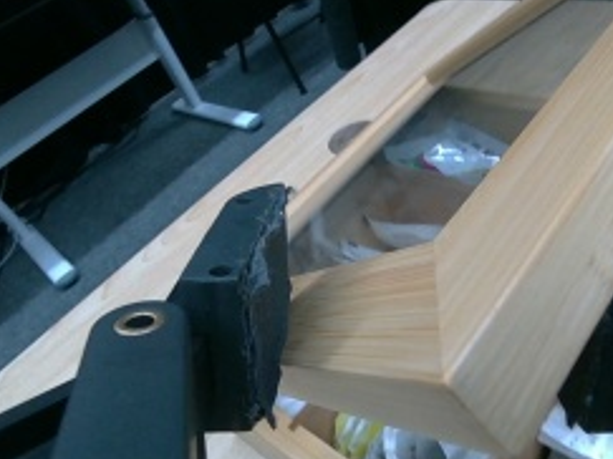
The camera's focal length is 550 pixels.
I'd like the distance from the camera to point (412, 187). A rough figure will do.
11 inches
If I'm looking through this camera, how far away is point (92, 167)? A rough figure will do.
85 inches
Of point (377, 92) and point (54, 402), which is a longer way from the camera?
point (377, 92)
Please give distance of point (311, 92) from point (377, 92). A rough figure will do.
59 inches
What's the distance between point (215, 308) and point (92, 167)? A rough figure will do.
88 inches
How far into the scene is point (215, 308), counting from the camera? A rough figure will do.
3 inches
